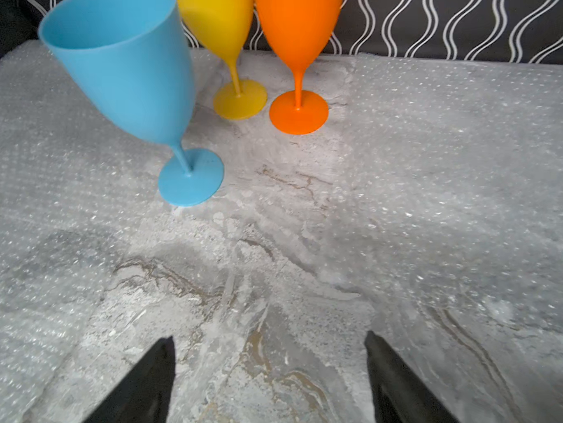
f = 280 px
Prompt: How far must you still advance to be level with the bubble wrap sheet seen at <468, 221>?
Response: Looks like 16.4 cm.

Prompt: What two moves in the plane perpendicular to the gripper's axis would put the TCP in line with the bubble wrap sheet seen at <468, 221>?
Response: Move the gripper 17.9 cm to the right and 4.7 cm down.

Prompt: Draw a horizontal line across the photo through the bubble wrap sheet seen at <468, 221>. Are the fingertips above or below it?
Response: In the photo, the fingertips are below the bubble wrap sheet seen at <468, 221>.

